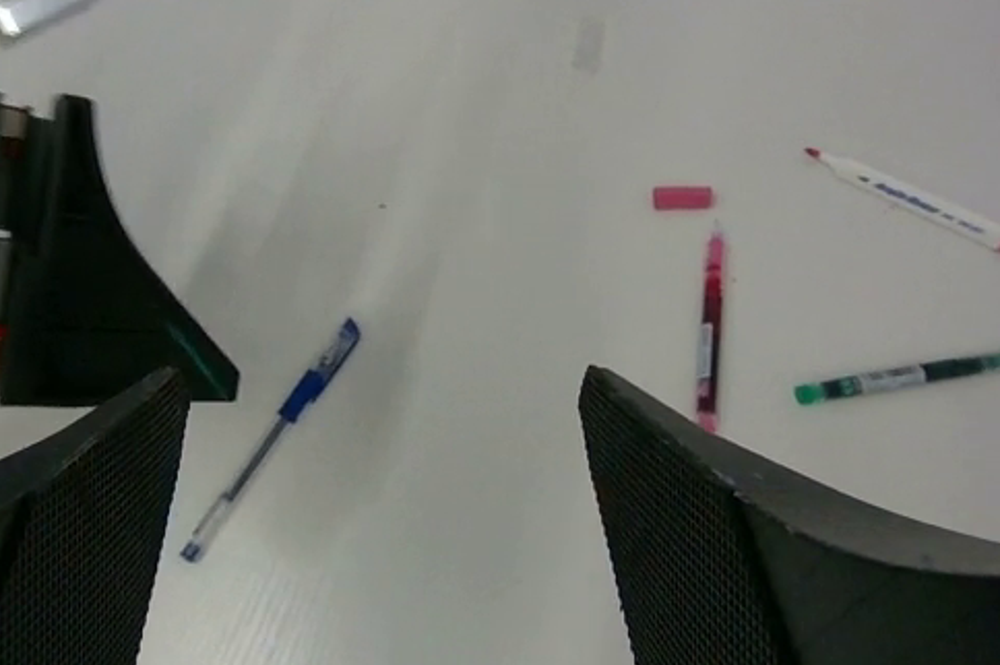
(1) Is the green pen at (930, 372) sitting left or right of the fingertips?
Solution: Right
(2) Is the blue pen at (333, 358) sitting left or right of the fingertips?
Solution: Left
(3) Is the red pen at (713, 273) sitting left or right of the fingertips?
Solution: Right
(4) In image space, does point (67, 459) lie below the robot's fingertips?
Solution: Yes
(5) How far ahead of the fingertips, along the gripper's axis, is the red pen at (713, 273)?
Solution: 20.0 centimeters
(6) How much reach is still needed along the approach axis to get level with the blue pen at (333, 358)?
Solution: 16.7 centimeters
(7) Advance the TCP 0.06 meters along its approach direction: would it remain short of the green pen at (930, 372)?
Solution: Yes
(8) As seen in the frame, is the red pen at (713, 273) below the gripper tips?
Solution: No
